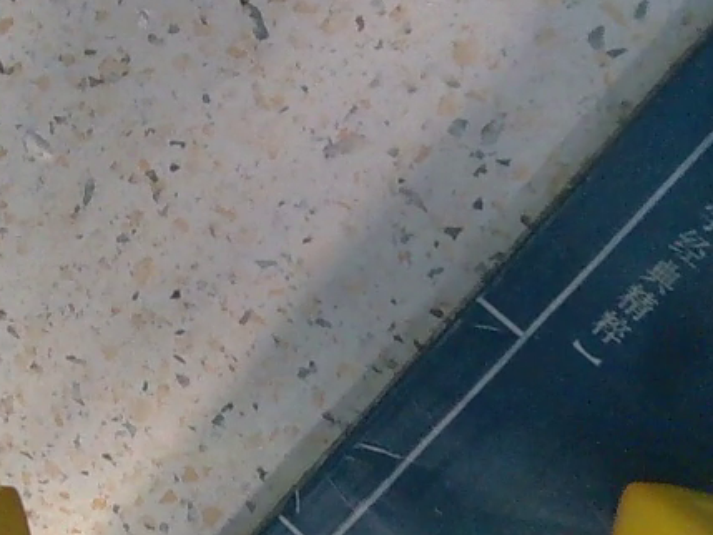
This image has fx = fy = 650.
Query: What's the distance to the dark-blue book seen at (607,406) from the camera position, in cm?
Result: 9.9 cm
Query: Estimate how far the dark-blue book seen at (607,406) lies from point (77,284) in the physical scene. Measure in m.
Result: 0.092 m
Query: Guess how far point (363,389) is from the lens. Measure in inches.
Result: 4.4 in
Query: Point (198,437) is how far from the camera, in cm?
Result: 11.7 cm
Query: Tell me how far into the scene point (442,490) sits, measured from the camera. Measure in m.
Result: 0.104 m
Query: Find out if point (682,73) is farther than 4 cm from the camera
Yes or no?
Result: Yes
